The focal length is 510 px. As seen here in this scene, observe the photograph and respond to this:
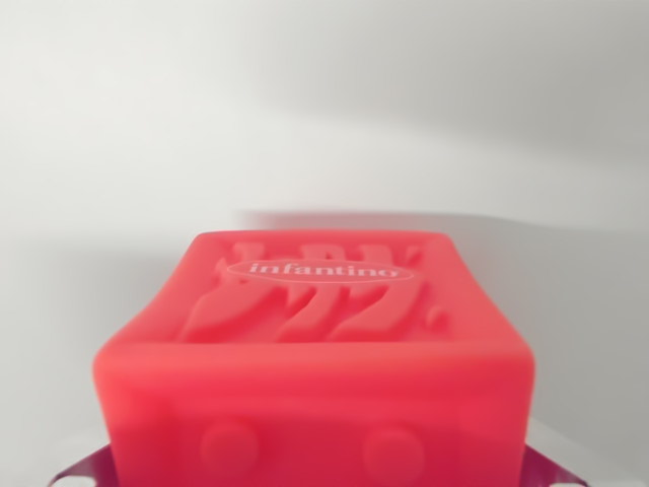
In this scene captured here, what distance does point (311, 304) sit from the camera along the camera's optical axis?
0.243 feet

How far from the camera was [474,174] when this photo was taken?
0.395 ft

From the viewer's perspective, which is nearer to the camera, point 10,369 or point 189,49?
point 189,49

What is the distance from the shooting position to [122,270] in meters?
0.127

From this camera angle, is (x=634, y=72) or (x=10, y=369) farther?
(x=10, y=369)

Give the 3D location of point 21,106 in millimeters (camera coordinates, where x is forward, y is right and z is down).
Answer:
(117, -70, -31)

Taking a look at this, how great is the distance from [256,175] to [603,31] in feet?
0.271

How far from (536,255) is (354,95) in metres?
0.058

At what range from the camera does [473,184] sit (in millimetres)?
121

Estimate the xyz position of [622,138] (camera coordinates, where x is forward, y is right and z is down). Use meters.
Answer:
(0.118, 0.066, -0.024)

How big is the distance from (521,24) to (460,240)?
0.162 feet

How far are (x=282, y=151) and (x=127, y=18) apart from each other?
4.3cm

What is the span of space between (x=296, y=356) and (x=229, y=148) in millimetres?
70

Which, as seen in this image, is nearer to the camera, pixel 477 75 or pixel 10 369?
pixel 477 75

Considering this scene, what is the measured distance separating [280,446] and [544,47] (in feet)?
0.324

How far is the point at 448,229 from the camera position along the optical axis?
12.4 cm

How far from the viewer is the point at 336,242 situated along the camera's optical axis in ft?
0.320

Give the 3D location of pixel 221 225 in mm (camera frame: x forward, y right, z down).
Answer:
(124, -27, -5)

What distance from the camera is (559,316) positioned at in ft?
0.427

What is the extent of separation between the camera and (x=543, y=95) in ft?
0.379

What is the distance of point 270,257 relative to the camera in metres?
0.093
